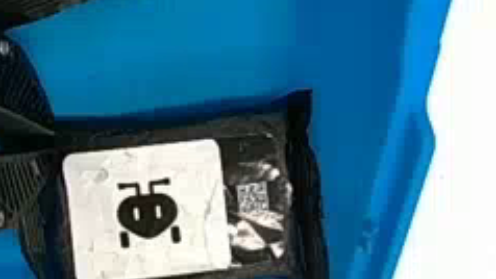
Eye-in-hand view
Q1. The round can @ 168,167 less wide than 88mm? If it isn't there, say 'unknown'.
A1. unknown

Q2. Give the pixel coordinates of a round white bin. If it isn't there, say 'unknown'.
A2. unknown

